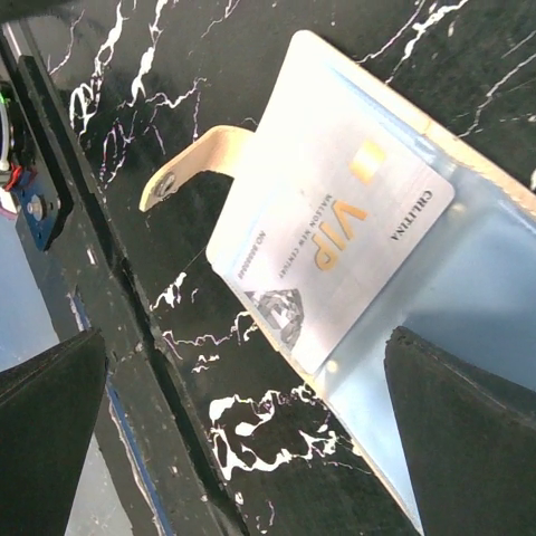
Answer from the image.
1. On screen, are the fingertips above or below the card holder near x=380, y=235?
below
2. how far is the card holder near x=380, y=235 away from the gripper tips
about 5.2 cm
